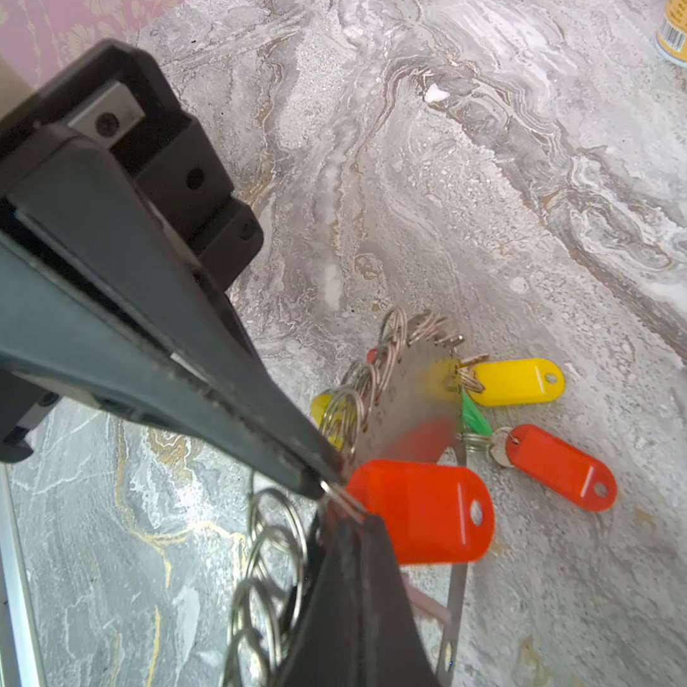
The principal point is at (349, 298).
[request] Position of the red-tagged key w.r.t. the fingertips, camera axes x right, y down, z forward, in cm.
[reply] (1.5, -0.3, 0.7)
